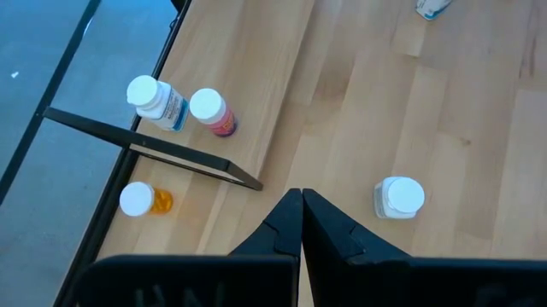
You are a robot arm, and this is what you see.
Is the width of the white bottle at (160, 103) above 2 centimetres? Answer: Yes.
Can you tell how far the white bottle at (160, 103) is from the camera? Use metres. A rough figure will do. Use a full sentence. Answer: The z-distance from the camera to the white bottle at (160, 103) is 0.33 metres.
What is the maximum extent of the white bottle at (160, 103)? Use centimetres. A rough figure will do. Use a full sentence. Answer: At its longest, the white bottle at (160, 103) measures roughly 8 centimetres.
